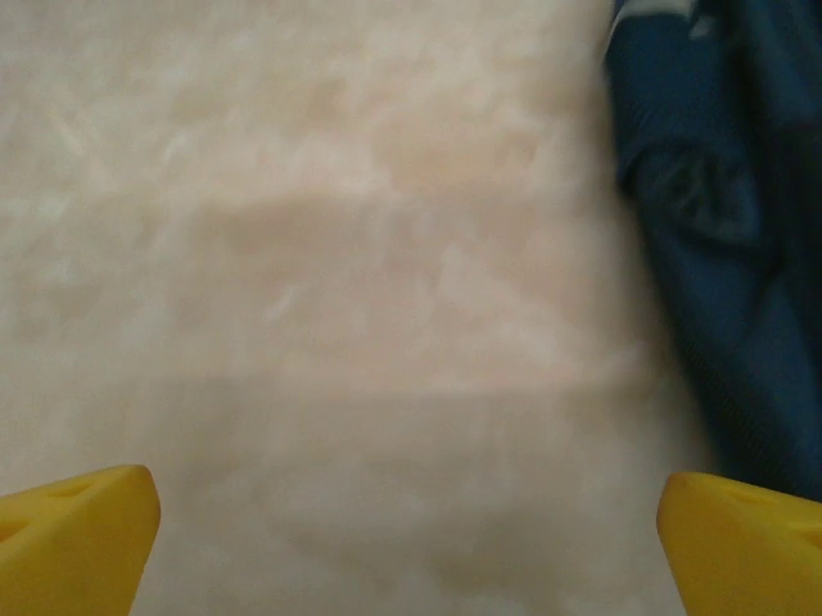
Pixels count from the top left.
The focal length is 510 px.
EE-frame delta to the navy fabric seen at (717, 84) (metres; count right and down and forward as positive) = (0.11, -0.07, 0.12)
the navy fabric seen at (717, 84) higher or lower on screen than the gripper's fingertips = higher
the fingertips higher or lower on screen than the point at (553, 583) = higher
